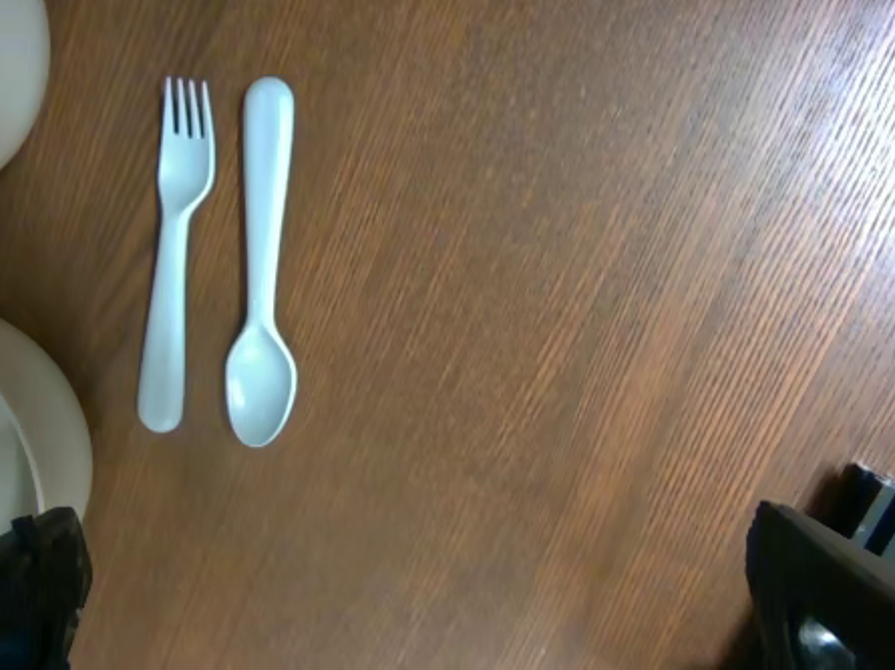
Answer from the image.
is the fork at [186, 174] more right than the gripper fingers No
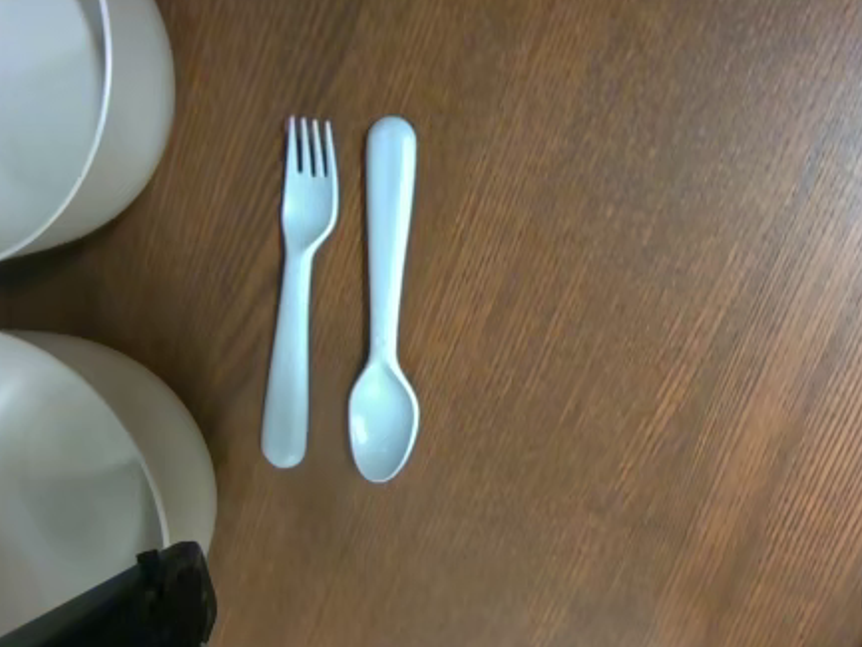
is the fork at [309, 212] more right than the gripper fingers No
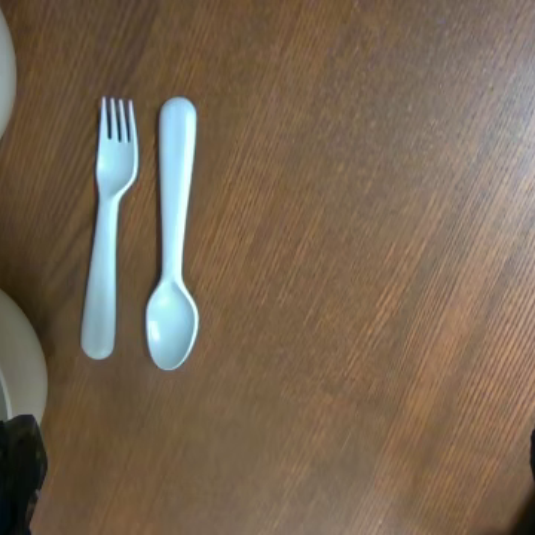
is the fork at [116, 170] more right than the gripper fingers No
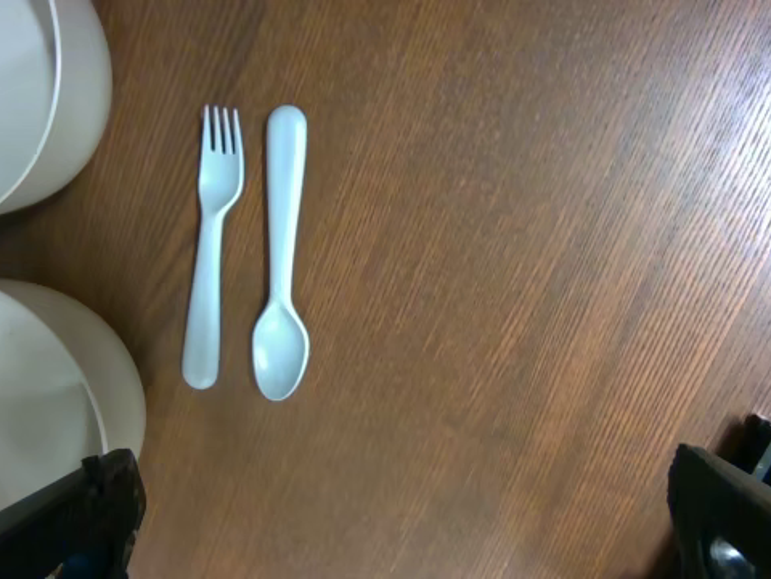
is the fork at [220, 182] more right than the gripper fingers No
